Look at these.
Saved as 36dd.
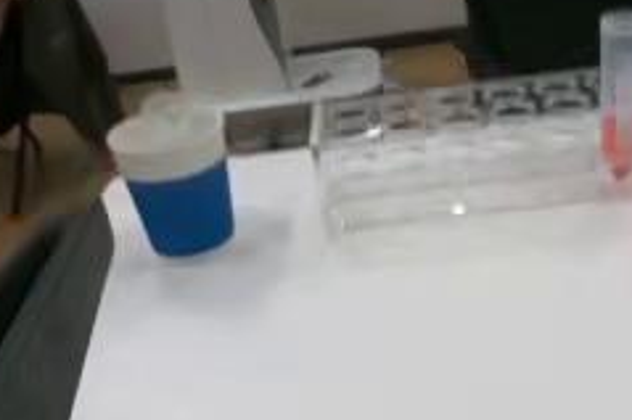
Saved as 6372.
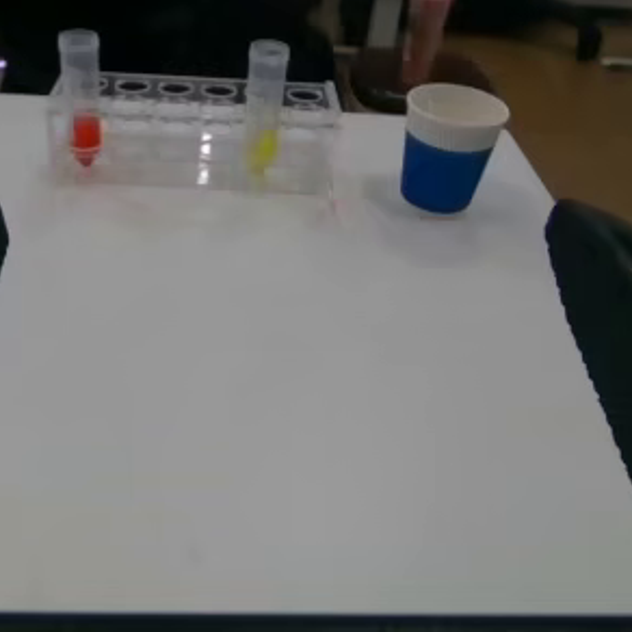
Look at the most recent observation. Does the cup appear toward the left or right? right
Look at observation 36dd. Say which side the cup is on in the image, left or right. left
